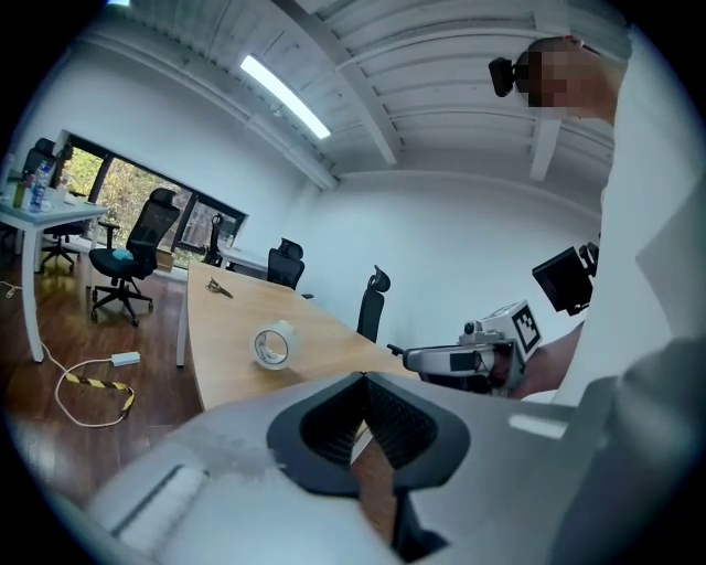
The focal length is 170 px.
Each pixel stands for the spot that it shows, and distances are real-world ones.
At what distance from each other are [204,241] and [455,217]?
3.584m

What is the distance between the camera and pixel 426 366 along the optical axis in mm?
157

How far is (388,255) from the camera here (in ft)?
5.747

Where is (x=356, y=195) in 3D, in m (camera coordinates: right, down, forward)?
(0.005, -1.280, 2.225)

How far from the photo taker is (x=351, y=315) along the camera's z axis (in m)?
1.811

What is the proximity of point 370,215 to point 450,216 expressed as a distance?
3.136 ft

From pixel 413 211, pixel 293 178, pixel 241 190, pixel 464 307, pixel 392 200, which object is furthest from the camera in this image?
pixel 293 178

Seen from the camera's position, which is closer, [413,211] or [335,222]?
[413,211]

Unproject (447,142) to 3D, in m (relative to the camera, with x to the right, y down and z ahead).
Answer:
(1.084, -1.699, 1.483)

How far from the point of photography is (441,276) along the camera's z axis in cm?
142.7

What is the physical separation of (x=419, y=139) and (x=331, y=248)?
1.845 metres

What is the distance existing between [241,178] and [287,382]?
3.086 m

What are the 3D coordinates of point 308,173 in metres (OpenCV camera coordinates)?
(-0.782, -1.807, 2.358)

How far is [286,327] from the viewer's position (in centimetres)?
35.3

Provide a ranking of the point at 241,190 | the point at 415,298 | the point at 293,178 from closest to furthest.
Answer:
the point at 415,298 → the point at 241,190 → the point at 293,178

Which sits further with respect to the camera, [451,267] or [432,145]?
[432,145]

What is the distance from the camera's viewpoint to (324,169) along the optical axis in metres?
2.315

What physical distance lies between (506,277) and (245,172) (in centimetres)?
362.7

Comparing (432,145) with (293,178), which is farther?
(293,178)

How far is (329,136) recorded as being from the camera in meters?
2.069

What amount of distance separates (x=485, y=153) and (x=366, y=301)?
2127mm

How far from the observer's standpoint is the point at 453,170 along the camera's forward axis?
146.9cm

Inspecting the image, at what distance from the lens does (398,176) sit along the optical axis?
1.933 m
